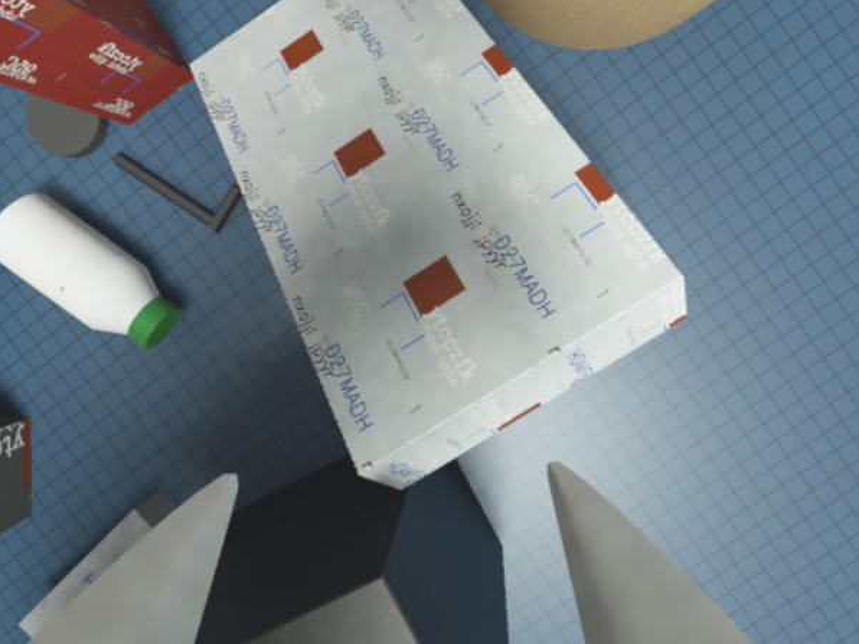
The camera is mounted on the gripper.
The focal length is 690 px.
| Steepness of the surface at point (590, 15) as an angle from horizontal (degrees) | 87 |
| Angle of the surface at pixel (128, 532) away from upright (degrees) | 90 |
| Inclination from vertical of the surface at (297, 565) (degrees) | 0 |
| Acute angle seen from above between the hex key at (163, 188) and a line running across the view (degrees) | 33 |
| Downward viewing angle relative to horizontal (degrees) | 82 |
